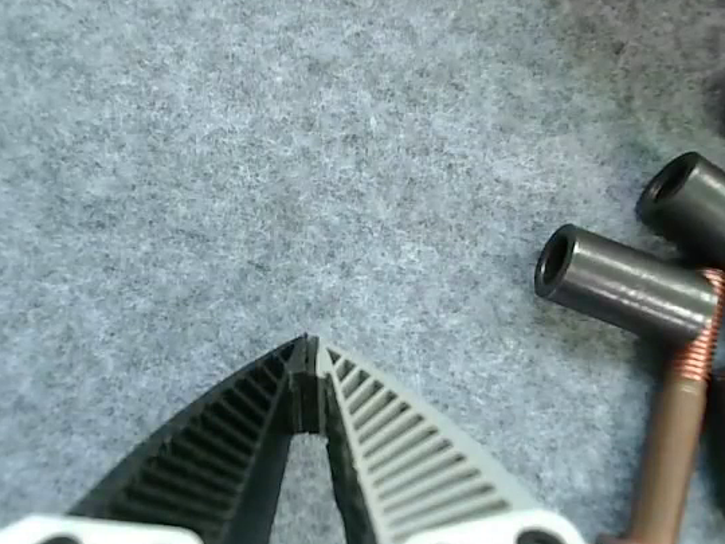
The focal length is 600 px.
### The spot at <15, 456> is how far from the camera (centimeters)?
12.9 centimeters.

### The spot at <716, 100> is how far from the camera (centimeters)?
15.8 centimeters.

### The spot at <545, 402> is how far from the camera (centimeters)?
14.6 centimeters.

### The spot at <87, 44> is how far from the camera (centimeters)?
13.8 centimeters.

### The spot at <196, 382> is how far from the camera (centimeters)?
13.6 centimeters.

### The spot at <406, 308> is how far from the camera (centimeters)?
14.4 centimeters.

